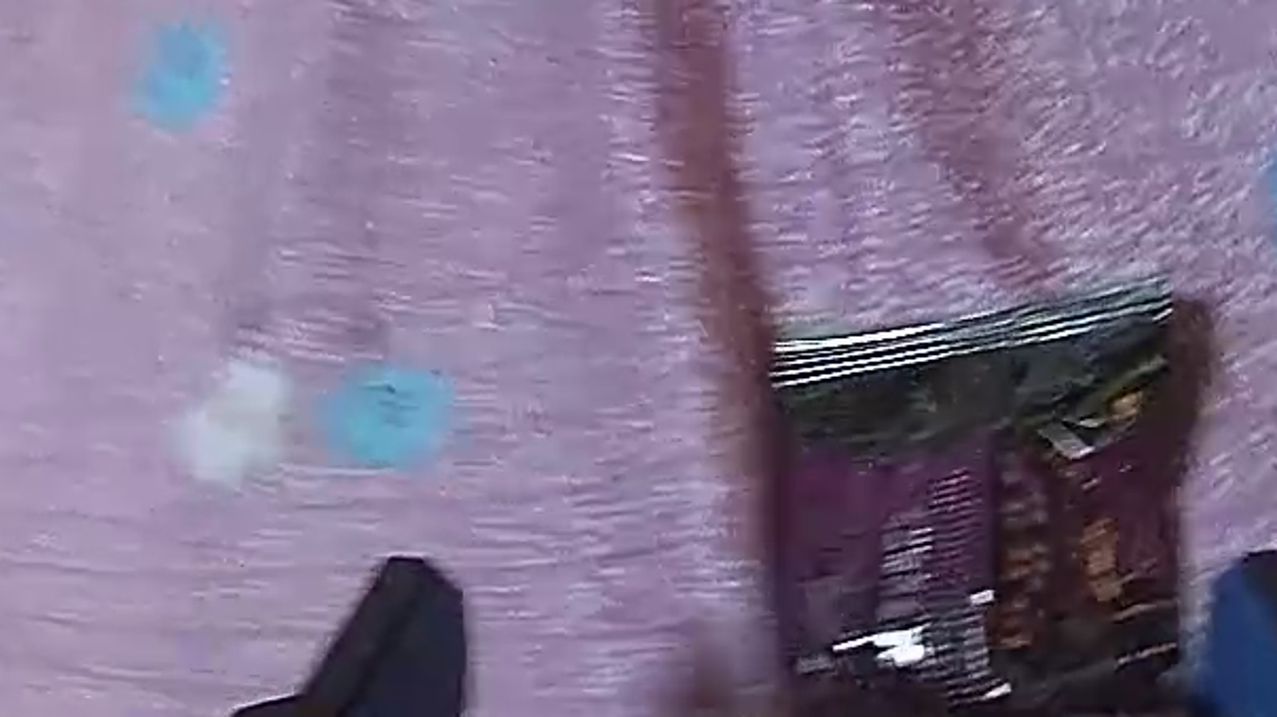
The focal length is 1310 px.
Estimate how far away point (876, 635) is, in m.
0.129
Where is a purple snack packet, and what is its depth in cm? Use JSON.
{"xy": [984, 616], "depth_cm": 12.5}
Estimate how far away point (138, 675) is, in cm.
17.0
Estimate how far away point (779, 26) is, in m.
0.177
